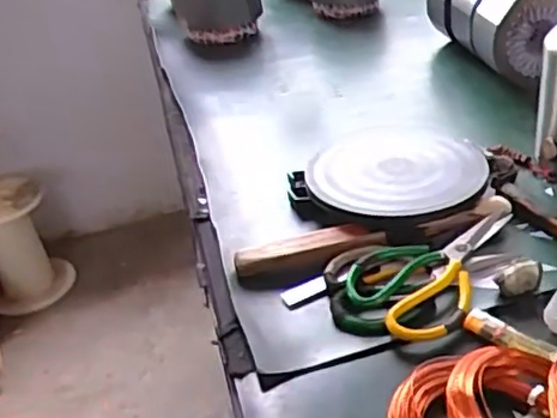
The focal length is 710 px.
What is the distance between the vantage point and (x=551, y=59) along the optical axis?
75.3 centimetres

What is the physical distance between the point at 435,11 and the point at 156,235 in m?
1.31

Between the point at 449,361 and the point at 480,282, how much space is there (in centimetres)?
11.9

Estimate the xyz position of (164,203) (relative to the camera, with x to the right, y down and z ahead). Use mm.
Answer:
(-340, -20, 2243)

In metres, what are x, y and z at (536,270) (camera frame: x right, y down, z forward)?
(0.235, 0.057, 0.626)

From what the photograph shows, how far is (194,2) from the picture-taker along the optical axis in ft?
4.36

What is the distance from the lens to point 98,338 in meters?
1.97

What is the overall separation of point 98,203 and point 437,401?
185.1cm

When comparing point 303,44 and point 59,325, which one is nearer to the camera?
point 303,44

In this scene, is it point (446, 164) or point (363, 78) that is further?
point (363, 78)

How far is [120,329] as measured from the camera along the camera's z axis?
195.8 cm

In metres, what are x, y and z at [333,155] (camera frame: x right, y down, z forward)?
(0.063, -0.062, 0.810)

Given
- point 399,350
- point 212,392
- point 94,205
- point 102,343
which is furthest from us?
point 94,205

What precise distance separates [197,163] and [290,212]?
192mm

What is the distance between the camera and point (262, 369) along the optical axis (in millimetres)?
609

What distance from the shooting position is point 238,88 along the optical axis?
3.679 feet

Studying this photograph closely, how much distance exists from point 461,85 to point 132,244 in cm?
134.9

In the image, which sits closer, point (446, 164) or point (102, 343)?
point (446, 164)

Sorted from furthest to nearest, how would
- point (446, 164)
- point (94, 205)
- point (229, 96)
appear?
point (94, 205), point (229, 96), point (446, 164)

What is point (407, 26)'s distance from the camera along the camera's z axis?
128.7 cm

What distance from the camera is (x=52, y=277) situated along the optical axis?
2.14 meters

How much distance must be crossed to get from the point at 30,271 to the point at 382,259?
1.65 metres

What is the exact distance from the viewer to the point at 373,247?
69.8 cm
